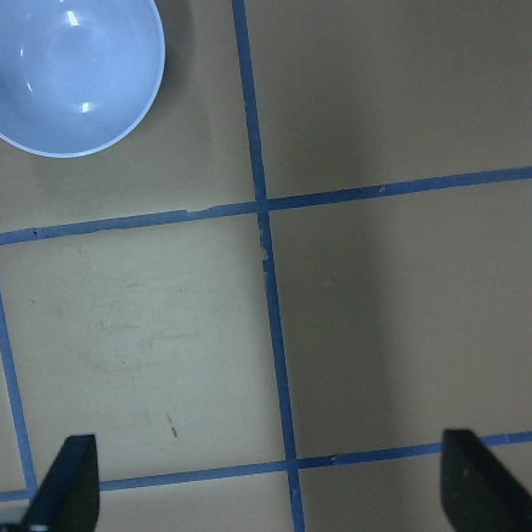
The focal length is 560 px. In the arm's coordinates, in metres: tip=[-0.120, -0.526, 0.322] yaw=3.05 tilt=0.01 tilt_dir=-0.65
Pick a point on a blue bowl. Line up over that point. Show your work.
Blue bowl: pixel (57, 37)
Going straight down, the gripper lands at: (241, 267)
Gap right in the image ≈ -0.144 m
Gap up in the image ≈ 0.192 m
Image right, in the arm's axes = (cos(yaw), sin(yaw)) = (cos(3.05), sin(3.05)) = (-0.996, 0.091)
Image up, in the arm's axes = (-sin(yaw), cos(yaw)) = (-0.091, -0.996)
Move = gap right × image right + gap up × image up = -0.144 × (-0.996, 0.091) + 0.192 × (-0.091, -0.996) = (0.126, -0.204) m
Target = tip + move = (-0.120, -0.526) + (0.126, -0.204) = (0.006, -0.730) m
Distance to move = √(0.126² + (-0.204)²) = 0.240 m
Lined up already (within 0.02 m)? 0.240 ≥ 0.02, so no
